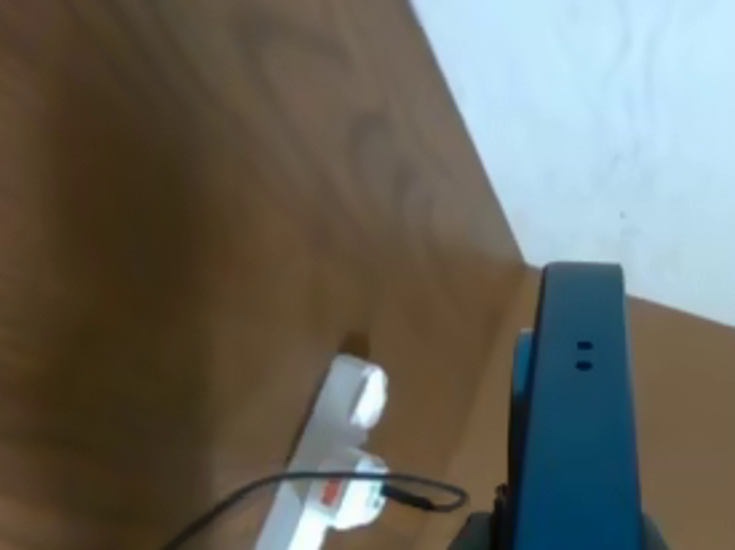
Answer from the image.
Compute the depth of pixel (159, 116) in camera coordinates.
Approx. 0.379 m.
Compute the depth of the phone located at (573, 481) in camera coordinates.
Approx. 0.086 m.
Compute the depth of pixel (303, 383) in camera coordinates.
Approx. 0.595 m.
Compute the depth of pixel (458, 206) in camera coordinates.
Approx. 0.762 m.
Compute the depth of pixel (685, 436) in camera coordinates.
Approx. 0.917 m.
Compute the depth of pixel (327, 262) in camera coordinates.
Approx. 0.568 m.
